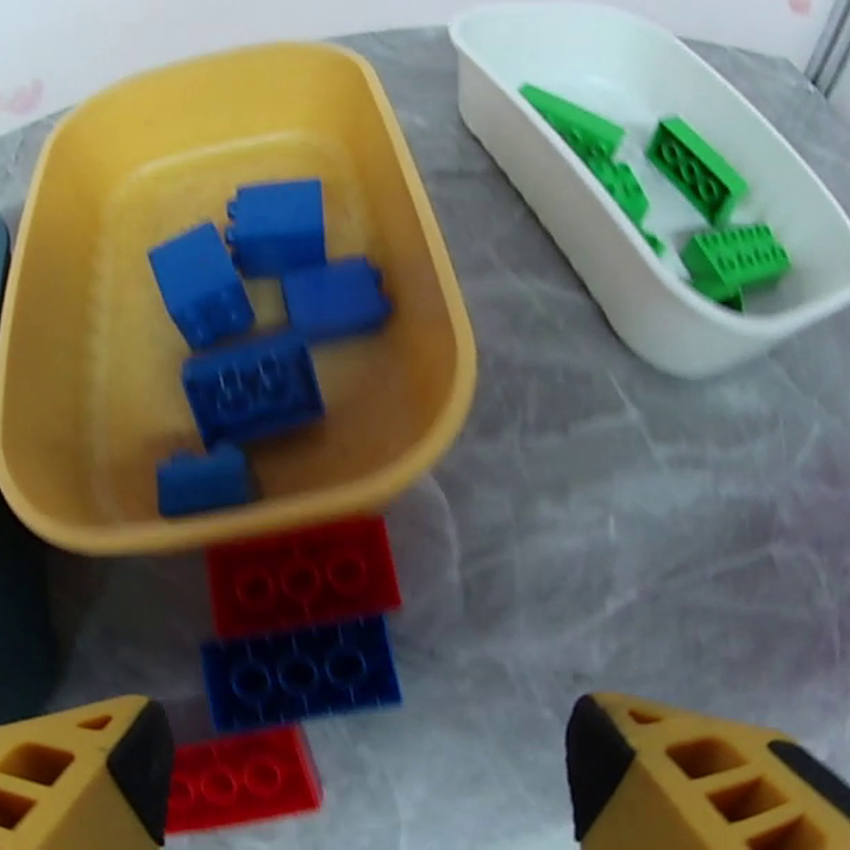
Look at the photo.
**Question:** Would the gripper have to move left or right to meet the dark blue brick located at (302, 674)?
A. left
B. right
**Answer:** A

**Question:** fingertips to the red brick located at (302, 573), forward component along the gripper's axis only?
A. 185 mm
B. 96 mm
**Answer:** B

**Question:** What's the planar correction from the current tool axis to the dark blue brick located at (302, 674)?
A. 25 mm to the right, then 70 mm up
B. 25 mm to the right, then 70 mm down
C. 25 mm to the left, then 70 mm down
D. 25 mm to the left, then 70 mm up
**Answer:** C

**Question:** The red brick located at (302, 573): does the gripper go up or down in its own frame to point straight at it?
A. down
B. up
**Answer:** A

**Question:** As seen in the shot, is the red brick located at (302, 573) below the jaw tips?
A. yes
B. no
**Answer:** B

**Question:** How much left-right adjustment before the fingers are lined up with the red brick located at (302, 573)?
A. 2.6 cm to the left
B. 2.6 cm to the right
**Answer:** A

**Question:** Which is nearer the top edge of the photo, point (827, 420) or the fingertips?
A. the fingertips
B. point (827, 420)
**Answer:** B

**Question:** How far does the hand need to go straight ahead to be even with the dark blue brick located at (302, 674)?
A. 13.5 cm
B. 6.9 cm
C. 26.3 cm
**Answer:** B

